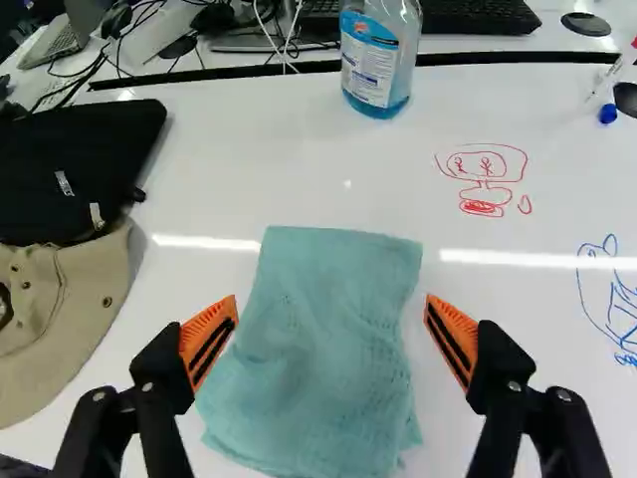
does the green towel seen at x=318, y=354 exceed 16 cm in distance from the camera Yes.
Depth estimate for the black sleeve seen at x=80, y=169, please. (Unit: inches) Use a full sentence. Seen from the camera, the black sleeve seen at x=80, y=169 lies at a depth of 12.4 in.
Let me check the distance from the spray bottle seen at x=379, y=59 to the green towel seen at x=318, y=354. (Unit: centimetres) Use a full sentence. From the spray bottle seen at x=379, y=59 to the green towel seen at x=318, y=354 it is 34.9 cm.
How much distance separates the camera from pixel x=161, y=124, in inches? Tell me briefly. In camera coordinates, pixel x=161, y=124 has a depth of 15.4 in.
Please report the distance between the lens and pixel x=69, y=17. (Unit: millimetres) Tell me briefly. The depth of pixel x=69, y=17 is 542 mm.
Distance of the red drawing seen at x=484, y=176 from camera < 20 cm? No.
